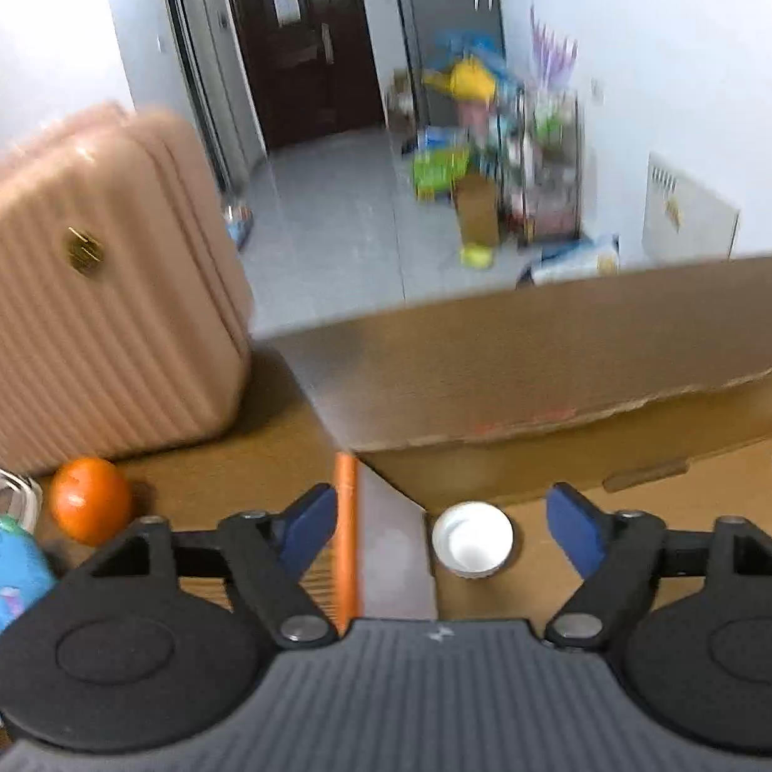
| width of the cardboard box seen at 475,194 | 0.170 meters |
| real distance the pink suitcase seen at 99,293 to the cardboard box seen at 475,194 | 1.794 meters |
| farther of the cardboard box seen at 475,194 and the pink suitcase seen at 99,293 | the cardboard box |
